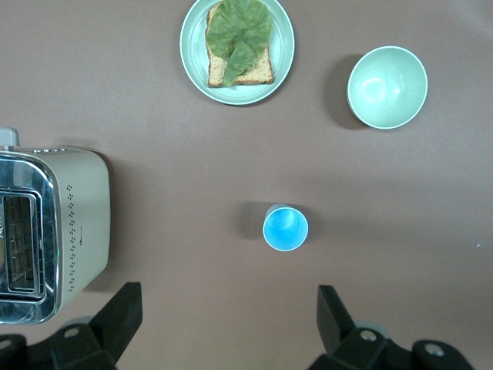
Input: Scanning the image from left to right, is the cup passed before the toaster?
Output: No.
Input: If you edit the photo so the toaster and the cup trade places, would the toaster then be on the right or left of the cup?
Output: Right.
